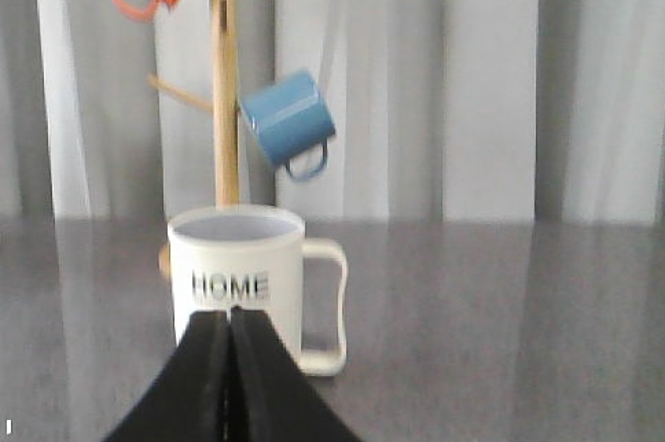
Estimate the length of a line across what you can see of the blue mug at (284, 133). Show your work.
Real size ~ 6.6 cm
Edges: (260, 146), (328, 112)
Size in the image = sqrt((328 - 260)**2 + (146 - 112)**2) = 76 px
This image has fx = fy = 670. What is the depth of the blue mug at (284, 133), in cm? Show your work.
Distance from the camera = focal length * real size / size in the image = 670 * 6.6 / 76 = 58.2 cm
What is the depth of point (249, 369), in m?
0.092
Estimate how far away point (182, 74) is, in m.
0.756
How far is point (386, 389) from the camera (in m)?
0.400
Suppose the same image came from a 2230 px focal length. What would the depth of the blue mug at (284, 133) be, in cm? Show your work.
Distance from the camera = focal length * real size / size in the image = 2230 * 6.6 / 76 = 193.7 cm
